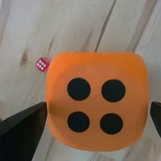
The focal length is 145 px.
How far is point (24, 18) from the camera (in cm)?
17.8
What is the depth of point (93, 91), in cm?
10.9
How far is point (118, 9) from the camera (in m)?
0.167
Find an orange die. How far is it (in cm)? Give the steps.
Position in the image: (96, 103)
Edges: (97, 53), (97, 151)
Size in pixels = 151 - 53 = 98 px
True size ≈ 7.9 cm
Distance from the camera = focal length * true size / size in pixels = 145 * 7.9 / 98 = 11.7 cm
